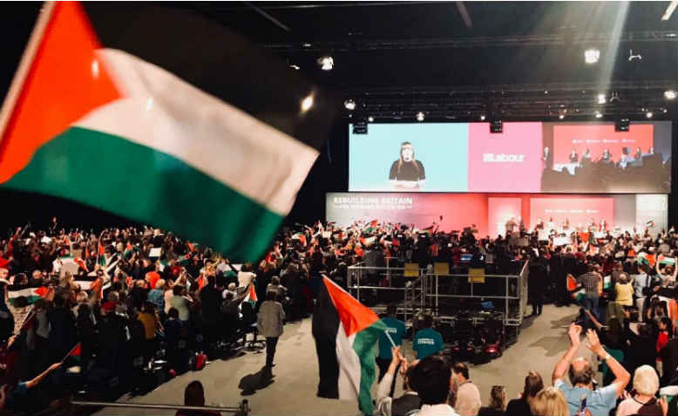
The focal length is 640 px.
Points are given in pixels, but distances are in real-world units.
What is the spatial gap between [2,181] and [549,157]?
24.6 metres

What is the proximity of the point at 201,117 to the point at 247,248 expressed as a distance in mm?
617

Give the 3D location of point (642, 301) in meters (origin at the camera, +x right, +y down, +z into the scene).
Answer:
(5.58, 1.71, 11.76)

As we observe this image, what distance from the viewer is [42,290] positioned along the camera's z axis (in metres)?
10.1

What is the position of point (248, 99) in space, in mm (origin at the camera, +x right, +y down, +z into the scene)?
(-404, -484, 2865)

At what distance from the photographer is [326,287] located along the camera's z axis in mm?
4664

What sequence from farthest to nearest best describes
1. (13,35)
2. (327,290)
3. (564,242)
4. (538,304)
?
(564,242) > (538,304) > (13,35) > (327,290)

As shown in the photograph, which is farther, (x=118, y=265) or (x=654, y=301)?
(x=118, y=265)

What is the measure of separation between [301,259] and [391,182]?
11468 millimetres

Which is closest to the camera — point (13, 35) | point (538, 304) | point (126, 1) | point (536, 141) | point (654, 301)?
point (126, 1)

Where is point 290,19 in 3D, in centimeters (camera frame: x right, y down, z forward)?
(-97, -379, 1290)

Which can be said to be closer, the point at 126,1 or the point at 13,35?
the point at 126,1

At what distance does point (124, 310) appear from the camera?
8875mm

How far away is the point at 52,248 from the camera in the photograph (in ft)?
49.8

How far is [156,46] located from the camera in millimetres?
2695

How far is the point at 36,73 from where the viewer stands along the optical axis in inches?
99.7

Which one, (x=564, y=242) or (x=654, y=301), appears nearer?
(x=654, y=301)

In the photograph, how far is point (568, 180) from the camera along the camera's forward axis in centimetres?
2512

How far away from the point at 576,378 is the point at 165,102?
11.8 ft

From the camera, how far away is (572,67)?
16.6 metres

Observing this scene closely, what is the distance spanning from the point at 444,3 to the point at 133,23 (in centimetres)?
996

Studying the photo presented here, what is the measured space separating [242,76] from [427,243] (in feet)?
45.9

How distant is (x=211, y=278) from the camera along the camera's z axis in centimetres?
1054
